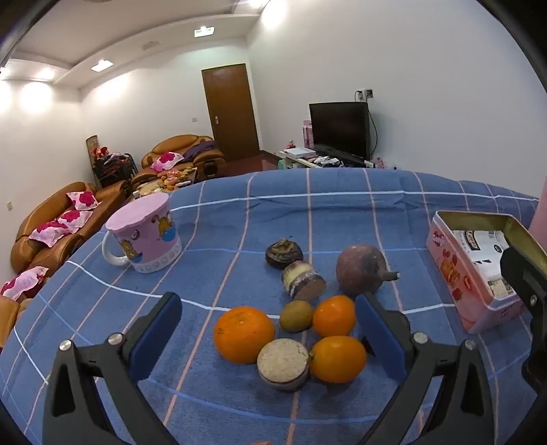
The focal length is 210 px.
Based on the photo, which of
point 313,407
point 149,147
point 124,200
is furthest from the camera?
point 149,147

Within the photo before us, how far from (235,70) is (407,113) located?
3726 millimetres

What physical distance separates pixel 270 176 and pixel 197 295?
209mm

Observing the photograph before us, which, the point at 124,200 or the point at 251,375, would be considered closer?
the point at 251,375

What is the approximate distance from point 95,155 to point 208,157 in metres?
2.334

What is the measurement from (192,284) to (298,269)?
0.405 ft

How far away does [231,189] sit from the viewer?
32.8 cm

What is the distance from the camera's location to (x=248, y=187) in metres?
0.319

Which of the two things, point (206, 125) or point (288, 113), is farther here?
point (206, 125)

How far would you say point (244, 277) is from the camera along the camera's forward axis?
22.6 cm

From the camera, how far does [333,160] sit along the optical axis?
1655 millimetres

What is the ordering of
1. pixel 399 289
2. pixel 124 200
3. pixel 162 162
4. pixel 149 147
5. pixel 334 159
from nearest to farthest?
pixel 399 289 < pixel 334 159 < pixel 124 200 < pixel 162 162 < pixel 149 147

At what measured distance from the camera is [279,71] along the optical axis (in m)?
2.352

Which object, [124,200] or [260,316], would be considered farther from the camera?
[124,200]

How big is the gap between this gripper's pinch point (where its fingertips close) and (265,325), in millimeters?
33

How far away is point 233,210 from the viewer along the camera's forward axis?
0.317 metres

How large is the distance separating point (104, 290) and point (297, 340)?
0.880 ft

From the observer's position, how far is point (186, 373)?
13.4 centimetres

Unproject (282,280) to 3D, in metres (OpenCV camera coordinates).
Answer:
(0.015, 0.044, 0.197)

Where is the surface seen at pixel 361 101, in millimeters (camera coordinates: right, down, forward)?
(741, -1040, 1275)

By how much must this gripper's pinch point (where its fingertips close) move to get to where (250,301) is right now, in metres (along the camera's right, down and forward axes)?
(-0.016, 0.030, 0.067)

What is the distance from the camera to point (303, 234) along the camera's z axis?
272mm

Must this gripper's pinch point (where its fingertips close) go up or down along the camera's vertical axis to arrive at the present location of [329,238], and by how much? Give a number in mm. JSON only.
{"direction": "up", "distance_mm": 30}

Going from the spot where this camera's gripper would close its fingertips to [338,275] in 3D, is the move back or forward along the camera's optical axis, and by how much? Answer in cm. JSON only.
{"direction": "forward", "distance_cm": 4.6}

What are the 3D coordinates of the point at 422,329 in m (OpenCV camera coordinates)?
(0.136, 0.083, 0.132)

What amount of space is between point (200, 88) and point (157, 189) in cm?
286.5

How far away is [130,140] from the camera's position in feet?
10.348
